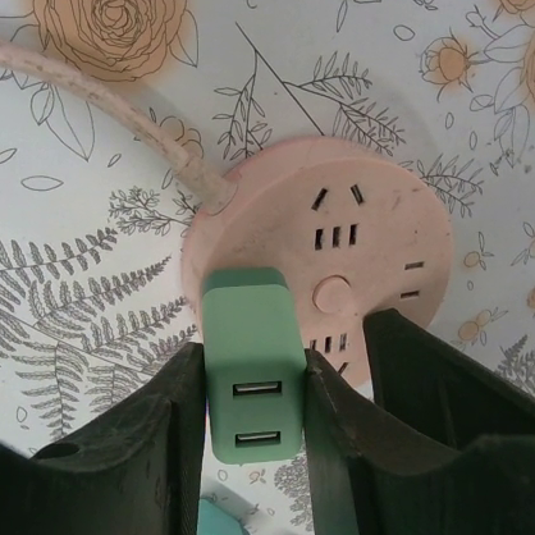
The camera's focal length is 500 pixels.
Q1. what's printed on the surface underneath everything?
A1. Line-drawn flowers, ferns and leafy sprigs, with orange tinting on the blooms.

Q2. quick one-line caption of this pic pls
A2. A gripper holds a green two-port USB adapter over a round pink power strip on a floral-patterned surface.

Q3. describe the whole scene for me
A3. Dark gripper fingers are holding a green adapter with two USB ports over a round pink power strip with a cord. The strip lies on a white surface printed with flowers and leaves. Part of a teal object shows at the bottom edge.

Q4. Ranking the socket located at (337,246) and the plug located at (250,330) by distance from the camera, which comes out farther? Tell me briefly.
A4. The socket lies farther out.

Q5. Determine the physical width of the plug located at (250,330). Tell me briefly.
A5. 2.6 centimeters wide.

